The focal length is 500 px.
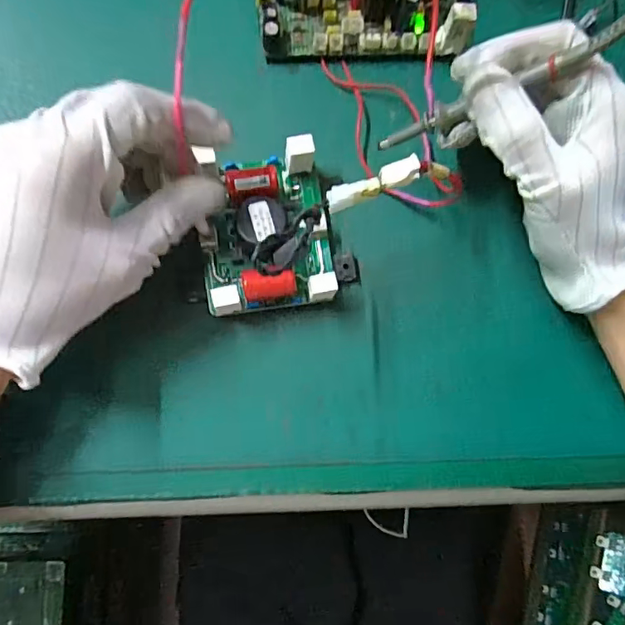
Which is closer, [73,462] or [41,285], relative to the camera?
[41,285]

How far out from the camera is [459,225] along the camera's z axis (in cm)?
31.7

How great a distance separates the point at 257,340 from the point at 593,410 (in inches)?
8.23

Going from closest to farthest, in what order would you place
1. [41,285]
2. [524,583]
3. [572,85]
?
[41,285], [572,85], [524,583]

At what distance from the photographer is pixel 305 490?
0.907 ft

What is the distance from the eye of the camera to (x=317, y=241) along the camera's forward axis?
29.4 cm

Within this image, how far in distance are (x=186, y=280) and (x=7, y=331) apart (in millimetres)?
100

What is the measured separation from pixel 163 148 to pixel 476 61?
0.149 metres

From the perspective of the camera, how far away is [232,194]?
271 millimetres

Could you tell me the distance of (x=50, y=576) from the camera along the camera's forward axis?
1.778 feet

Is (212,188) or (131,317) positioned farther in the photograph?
(131,317)

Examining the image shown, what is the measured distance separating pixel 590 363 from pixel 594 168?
0.121 meters

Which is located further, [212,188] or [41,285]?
[212,188]

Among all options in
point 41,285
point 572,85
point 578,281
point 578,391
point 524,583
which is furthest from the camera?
point 524,583

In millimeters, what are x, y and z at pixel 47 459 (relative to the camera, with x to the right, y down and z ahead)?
(-140, 79, 261)

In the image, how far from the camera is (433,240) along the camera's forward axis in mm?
314

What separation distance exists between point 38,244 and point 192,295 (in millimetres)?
97

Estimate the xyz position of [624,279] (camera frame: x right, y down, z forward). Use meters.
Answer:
(0.162, -0.016, 0.260)

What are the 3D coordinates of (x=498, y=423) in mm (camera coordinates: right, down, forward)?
(113, 69, 296)

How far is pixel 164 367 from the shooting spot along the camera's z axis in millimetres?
283

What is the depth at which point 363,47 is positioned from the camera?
32.3cm

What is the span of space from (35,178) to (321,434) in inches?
7.24

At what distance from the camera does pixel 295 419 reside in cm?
28.3
